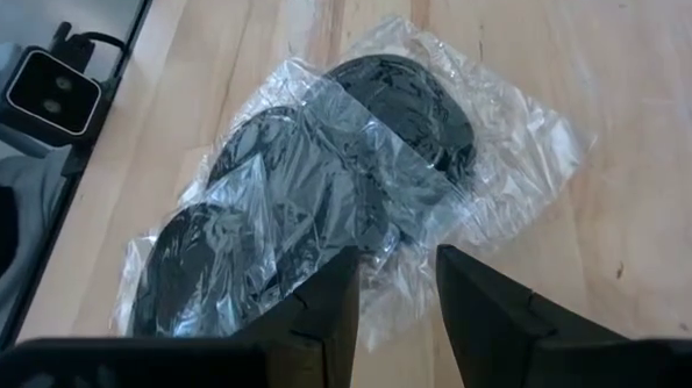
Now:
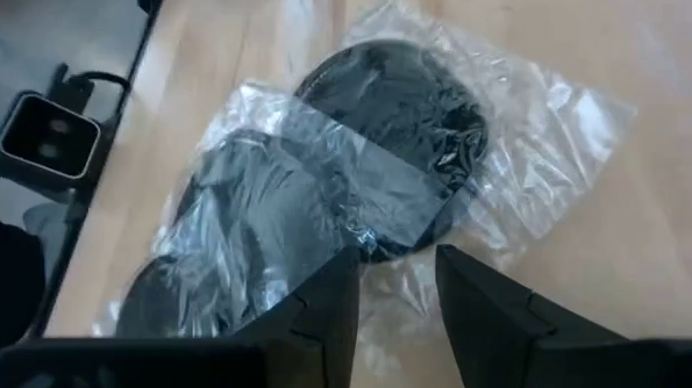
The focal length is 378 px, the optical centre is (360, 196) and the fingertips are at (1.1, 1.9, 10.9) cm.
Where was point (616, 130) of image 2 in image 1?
[579, 153]
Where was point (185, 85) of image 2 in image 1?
[186, 58]
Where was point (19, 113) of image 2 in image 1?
[25, 67]
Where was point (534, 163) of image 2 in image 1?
[513, 174]
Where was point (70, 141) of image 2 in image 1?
[71, 98]
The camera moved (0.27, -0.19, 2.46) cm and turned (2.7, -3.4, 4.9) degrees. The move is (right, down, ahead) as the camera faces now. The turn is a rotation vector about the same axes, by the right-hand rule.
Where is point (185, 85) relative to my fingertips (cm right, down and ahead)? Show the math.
In image 1: (186, 58)
Lens distortion: small
Without the rotation = (186, 58) rotated by (-2.7, 3.4, -4.9) degrees = (205, 95)
Parallax in x = 205 - 185 = 20 px
Pixels from centre = 205 - 360 = -155 px
Depth = (focal length * move right - pixels from centre * move ahead) / parallax = (378 * 0.27 - (-155) * 2.46) / 20 = (102.06 - (-381.3)) / 20 = 483.36 / 20 = 24.2 cm
Right of the camera: about -11.3 cm
Down from the camera: about -7.2 cm
Offset = (right, down, depth) - fingertips = (-11.3, -7.2, 24.2) - (1.1, 1.9, 10.9) = (-12.4, -9.1, 13.3) cm
Between the fingers? no
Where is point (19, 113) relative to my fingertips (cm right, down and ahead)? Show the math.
In image 1: (25, 67)
Lens distortion: small
Without the rotation = (25, 67) rotated by (-2.7, 3.4, -4.9) degrees = (59, 119)
Parallax in x = 59 - 19 = 40 px
Pixels from centre = 59 - 360 = -301 px
Depth = (focal length * move right - pixels from centre * move ahead) / parallax = (378 * 0.27 - (-301) * 2.46) / 40 = (102.06 - (-740.46)) / 40 = 842.52 / 40 = 21.1 cm
Right of the camera: about -19.3 cm
Down from the camera: about -4.7 cm
Offset = (right, down, depth) - fingertips = (-19.3, -4.7, 21.1) - (1.1, 1.9, 10.9) = (-20.4, -6.6, 10.2) cm
Between the fingers? no
